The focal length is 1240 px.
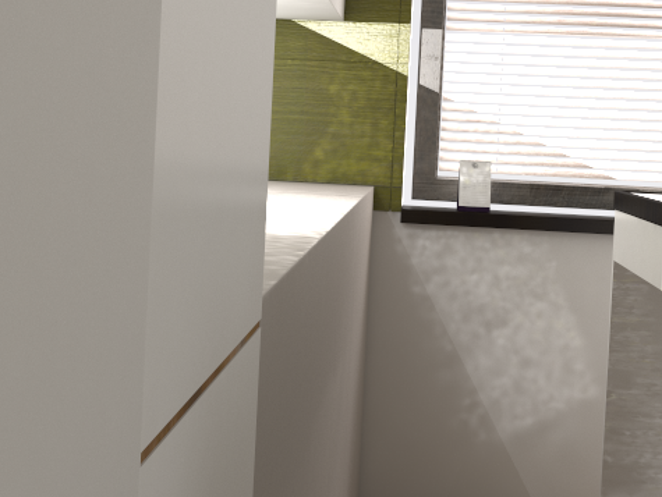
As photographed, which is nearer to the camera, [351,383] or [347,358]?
[347,358]

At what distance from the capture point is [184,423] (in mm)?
826

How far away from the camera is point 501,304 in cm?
416

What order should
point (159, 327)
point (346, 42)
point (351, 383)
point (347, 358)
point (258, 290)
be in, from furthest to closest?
1. point (346, 42)
2. point (351, 383)
3. point (347, 358)
4. point (258, 290)
5. point (159, 327)

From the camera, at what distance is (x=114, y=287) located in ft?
1.96

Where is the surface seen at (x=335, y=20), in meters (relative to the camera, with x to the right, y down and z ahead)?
(0.01, -0.76, 4.06)

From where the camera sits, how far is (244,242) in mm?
1060

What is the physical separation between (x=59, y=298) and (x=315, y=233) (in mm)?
1559

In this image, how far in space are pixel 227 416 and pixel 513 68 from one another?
3.42 metres

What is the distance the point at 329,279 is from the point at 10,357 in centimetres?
176

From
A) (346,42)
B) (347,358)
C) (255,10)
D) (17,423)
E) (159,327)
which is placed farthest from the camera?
(346,42)

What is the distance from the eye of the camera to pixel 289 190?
140 inches

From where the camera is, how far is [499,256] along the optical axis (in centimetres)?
414

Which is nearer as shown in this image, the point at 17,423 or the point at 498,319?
the point at 17,423

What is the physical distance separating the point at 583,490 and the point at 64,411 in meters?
3.86

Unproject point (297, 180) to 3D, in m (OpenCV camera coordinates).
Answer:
(-0.11, -0.23, 4.16)

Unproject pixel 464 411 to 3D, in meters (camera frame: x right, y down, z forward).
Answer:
(0.45, 0.54, 4.20)

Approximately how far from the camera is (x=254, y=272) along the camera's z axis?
1138mm

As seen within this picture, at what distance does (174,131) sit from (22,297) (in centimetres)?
29

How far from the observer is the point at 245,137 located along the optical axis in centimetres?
103

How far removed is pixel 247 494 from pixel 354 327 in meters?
2.10

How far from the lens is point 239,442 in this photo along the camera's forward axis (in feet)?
3.62

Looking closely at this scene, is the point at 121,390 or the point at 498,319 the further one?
the point at 498,319
